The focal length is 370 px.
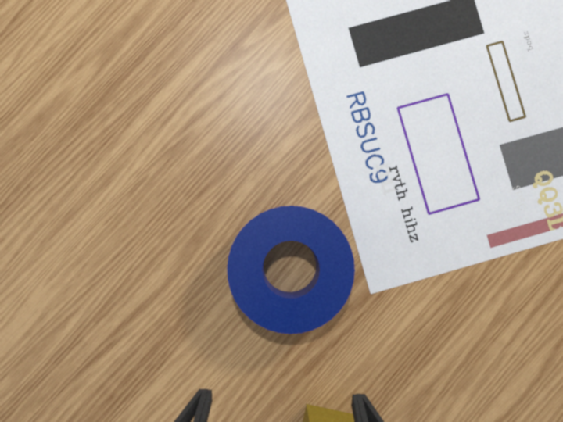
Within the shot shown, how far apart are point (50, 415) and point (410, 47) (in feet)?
1.025

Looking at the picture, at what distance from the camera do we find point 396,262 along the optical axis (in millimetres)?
224

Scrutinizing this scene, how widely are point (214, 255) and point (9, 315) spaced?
127 mm

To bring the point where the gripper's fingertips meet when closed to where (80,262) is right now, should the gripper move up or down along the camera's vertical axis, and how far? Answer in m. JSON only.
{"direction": "up", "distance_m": 0.029}

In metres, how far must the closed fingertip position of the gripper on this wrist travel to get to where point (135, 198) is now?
0.153

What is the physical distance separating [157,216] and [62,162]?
66mm

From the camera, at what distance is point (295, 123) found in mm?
227

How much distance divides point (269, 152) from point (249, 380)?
0.138m

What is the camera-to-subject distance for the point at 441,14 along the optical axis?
23.0 centimetres

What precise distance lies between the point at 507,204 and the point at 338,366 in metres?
0.143

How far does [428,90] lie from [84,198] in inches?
8.72

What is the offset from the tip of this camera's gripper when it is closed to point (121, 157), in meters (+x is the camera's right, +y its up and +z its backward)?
(-0.098, 0.093, -0.106)

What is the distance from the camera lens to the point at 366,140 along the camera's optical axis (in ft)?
0.743

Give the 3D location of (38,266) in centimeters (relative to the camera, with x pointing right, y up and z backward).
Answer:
(-14.6, -3.3, -22.1)

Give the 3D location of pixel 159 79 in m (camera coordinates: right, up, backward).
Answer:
(-0.075, 0.081, -0.226)

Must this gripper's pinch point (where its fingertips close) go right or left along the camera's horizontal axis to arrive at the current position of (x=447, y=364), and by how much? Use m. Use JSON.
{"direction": "right", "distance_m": 0.101}

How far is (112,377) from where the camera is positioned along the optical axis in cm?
22.0

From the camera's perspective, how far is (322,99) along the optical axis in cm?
22.7

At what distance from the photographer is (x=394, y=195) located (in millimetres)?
226

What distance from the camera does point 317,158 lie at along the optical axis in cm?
22.6

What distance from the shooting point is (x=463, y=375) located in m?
0.223

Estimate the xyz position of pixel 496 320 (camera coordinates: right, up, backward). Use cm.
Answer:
(13.2, -6.7, -22.4)
